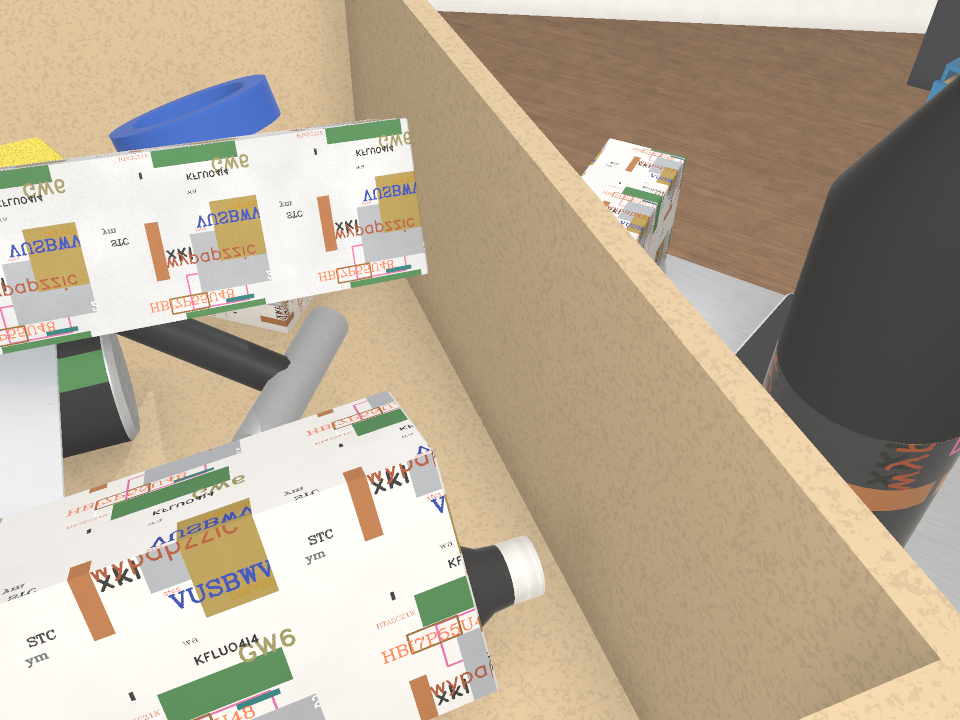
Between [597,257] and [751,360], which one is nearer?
[597,257]

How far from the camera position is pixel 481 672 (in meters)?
0.305

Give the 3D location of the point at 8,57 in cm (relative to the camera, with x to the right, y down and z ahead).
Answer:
(-30.9, -19.8, 58.0)

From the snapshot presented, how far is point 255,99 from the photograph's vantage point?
539mm

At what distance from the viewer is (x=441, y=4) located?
129.62 inches

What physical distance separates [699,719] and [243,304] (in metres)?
0.258

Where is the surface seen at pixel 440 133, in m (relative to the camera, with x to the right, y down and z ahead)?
(-0.022, -0.127, 0.498)

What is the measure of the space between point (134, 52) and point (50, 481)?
36.7 cm

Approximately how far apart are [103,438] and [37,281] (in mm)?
180

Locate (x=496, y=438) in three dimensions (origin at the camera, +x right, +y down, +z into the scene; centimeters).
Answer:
(1.0, 4.8, 54.2)

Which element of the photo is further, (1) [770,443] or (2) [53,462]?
(2) [53,462]

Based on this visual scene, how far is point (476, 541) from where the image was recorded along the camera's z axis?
498mm

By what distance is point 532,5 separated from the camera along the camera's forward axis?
3.272m

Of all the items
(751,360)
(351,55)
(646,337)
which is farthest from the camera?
(351,55)

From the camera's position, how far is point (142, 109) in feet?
2.083

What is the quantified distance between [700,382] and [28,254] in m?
0.262

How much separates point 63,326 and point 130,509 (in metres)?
0.110

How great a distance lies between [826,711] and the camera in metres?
0.207

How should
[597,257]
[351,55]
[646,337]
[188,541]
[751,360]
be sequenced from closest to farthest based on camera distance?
[188,541] → [646,337] → [597,257] → [751,360] → [351,55]

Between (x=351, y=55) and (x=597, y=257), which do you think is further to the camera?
(x=351, y=55)

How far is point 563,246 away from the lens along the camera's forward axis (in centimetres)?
37.4

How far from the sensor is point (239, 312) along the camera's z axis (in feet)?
2.035

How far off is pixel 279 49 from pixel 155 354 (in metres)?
0.238
